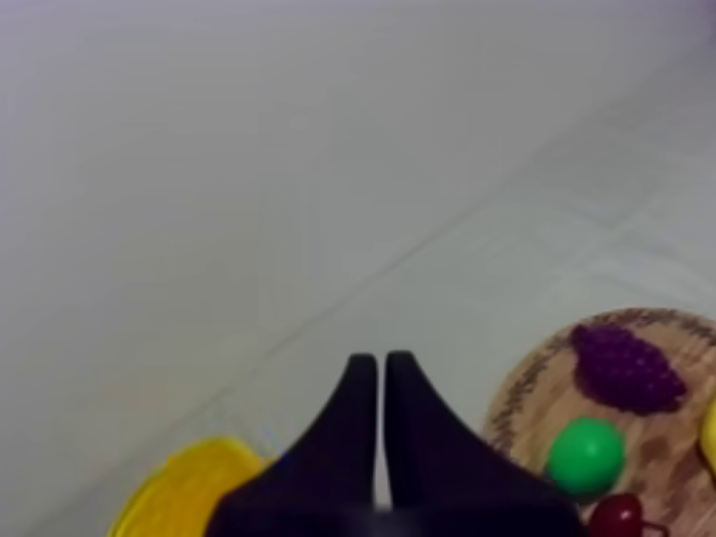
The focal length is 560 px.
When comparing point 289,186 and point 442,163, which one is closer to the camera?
point 289,186

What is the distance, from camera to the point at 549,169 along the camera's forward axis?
87.7cm

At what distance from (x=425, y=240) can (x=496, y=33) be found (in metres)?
0.343

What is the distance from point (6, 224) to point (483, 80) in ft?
2.240

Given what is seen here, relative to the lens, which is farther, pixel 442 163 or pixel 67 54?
pixel 442 163

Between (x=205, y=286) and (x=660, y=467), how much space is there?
1.818 feet

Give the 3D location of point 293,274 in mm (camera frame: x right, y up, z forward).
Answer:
(-85, -9, 733)

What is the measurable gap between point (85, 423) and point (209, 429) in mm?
169

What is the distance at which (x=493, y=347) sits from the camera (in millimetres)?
639

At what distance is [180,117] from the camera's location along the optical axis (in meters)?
0.587

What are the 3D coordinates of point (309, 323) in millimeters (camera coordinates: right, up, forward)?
(-68, -77, 775)

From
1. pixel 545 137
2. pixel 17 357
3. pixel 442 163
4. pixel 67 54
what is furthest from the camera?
pixel 545 137

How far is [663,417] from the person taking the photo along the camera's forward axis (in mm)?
478

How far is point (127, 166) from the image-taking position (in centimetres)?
57.2

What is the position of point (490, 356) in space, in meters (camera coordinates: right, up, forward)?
(0.155, -0.103, 0.630)

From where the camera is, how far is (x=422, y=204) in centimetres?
80.9

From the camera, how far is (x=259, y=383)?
2.396ft

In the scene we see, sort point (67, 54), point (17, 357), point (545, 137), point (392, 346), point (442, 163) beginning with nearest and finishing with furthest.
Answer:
point (67, 54)
point (17, 357)
point (392, 346)
point (442, 163)
point (545, 137)

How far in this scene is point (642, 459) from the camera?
45.8cm

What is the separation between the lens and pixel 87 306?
1.955 feet

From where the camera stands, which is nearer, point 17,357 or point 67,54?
point 67,54

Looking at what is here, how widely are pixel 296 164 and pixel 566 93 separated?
1.730 feet

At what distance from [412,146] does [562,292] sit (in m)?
0.290
